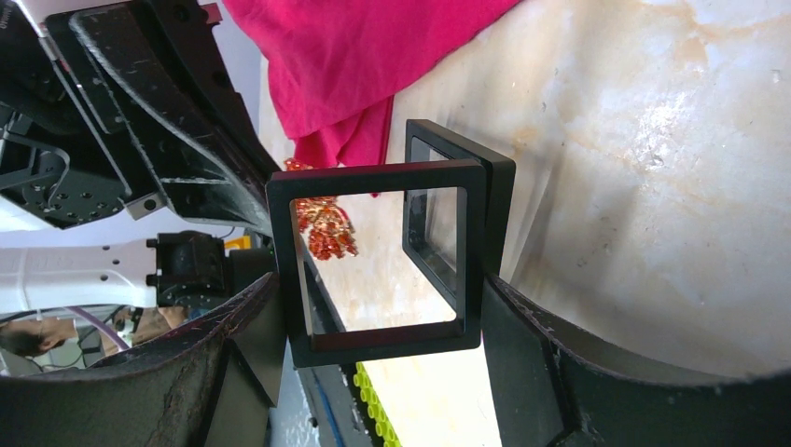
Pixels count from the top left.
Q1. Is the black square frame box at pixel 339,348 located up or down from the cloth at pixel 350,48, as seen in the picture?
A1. down

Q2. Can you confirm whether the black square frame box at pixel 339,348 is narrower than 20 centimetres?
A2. yep

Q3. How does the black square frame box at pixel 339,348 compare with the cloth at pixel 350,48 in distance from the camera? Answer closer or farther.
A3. closer

